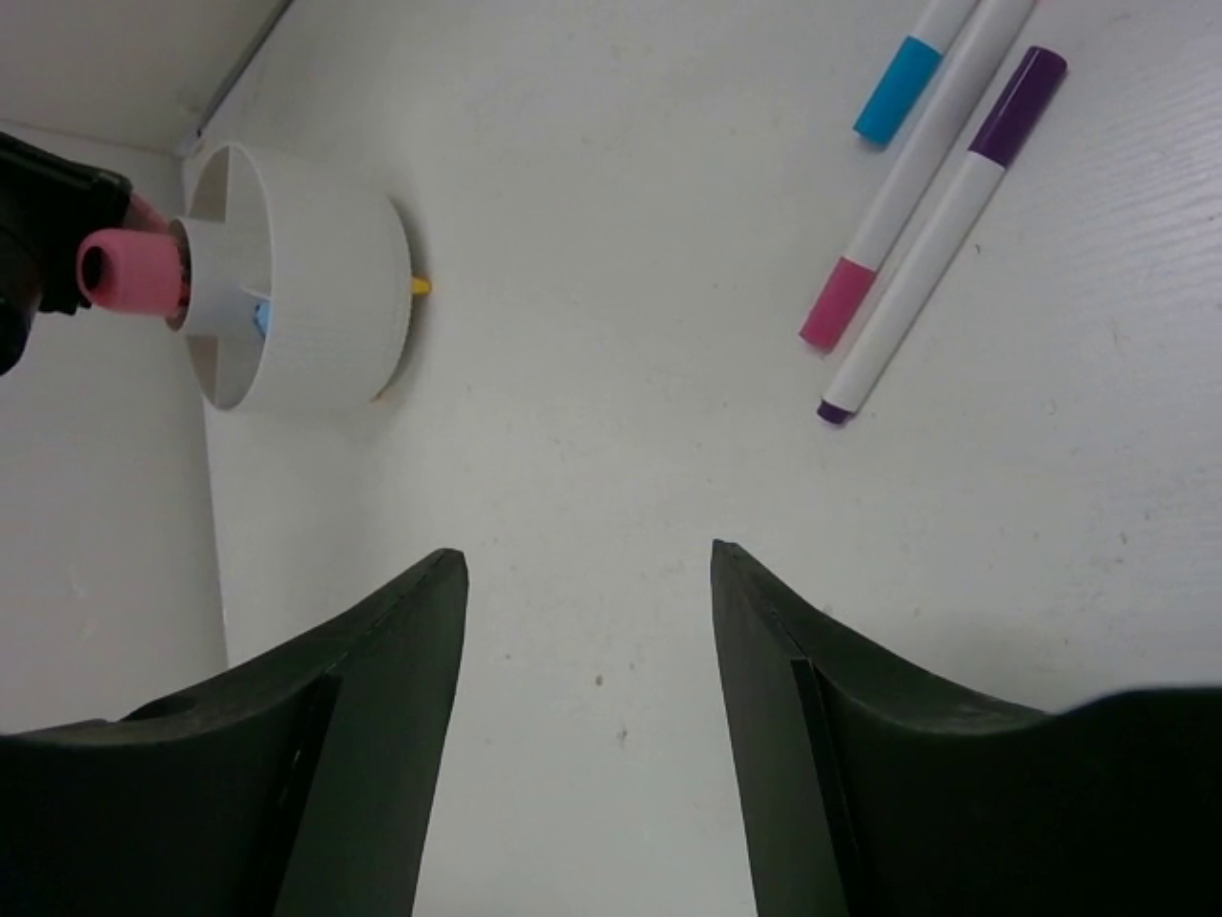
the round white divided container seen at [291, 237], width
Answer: approximately 0.114 meters
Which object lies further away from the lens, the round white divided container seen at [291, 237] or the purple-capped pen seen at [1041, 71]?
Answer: the round white divided container
